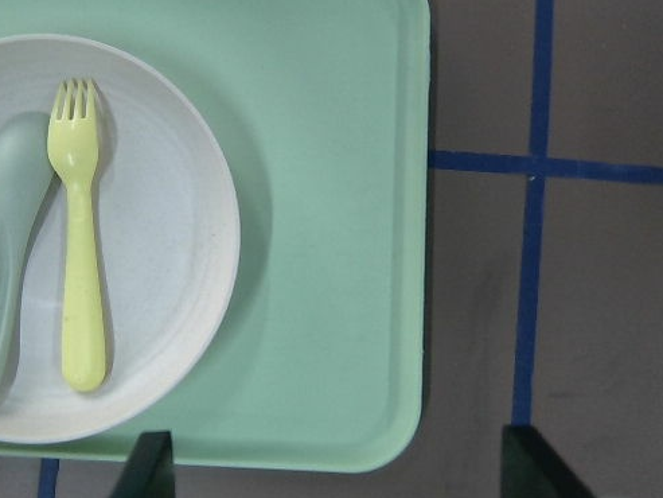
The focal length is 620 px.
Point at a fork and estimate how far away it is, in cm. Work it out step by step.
Location: (82, 264)
Edge pixels: (73, 78), (83, 393)
Apparent size = √((83 - 73)² + (393 - 78)²) = 315 px
Actual size ≈ 16.2 cm
Depth = focal length · actual size / apparent size = 620 · 16.2 / 315 = 31.9 cm
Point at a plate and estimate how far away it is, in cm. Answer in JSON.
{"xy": [171, 210], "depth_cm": 32.5}
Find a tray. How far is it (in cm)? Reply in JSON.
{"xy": [326, 170], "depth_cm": 33.1}
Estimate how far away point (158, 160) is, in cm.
32.5
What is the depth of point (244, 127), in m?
0.332
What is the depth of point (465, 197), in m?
0.330
